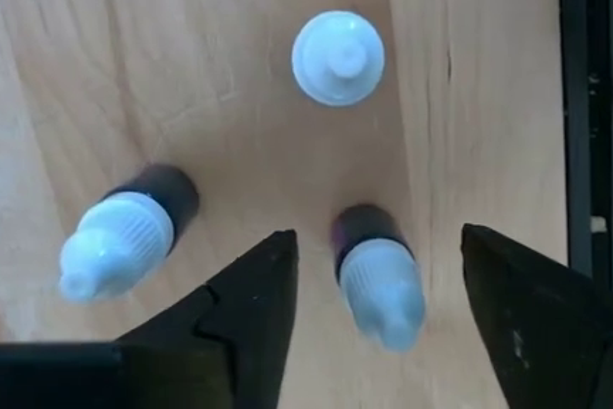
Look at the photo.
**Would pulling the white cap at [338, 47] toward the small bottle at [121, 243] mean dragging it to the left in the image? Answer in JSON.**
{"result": "yes"}

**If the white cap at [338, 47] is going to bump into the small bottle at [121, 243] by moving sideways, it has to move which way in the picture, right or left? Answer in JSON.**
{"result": "left"}

